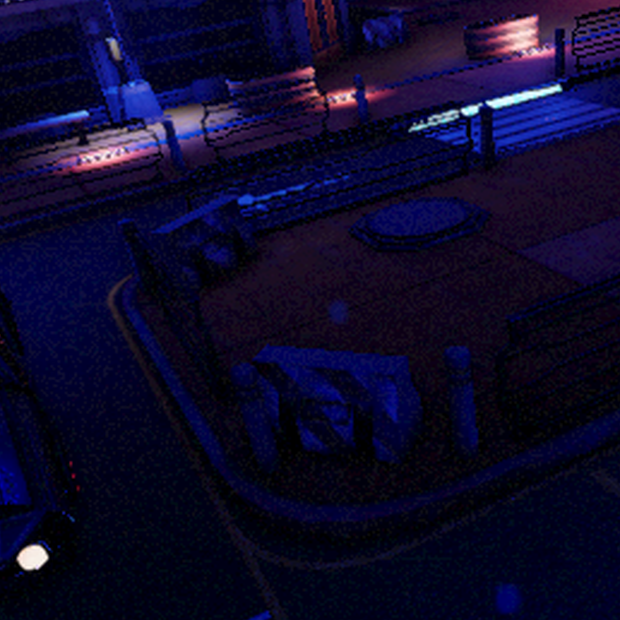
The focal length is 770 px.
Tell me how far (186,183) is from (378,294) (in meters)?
8.00

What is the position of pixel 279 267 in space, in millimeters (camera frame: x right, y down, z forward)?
(-375, -532, 11701)

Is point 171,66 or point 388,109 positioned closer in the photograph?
point 388,109

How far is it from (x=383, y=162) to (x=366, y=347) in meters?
8.28

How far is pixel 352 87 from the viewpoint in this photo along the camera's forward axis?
904 inches

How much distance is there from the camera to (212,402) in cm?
851

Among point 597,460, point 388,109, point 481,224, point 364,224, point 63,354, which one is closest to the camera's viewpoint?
point 597,460

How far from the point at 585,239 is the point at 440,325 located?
9.78ft

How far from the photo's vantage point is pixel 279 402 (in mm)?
7308

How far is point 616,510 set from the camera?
5972mm

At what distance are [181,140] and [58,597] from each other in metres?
15.4

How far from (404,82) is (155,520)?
1765cm

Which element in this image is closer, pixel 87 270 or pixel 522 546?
pixel 522 546

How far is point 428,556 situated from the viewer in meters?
5.96

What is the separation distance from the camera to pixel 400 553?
6.06 m

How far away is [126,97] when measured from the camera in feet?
73.7

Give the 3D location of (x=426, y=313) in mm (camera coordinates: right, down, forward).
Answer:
(1468, 88, 9474)

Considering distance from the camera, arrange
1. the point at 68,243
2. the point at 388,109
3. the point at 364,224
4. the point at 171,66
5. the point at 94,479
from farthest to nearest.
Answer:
the point at 171,66
the point at 388,109
the point at 68,243
the point at 364,224
the point at 94,479

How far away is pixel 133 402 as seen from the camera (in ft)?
30.4

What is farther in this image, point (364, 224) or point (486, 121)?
point (486, 121)

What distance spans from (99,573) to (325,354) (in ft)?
8.99

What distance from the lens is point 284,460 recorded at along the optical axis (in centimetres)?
727

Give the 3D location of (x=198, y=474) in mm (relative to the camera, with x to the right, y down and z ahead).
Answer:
(-1080, 1672, 7675)
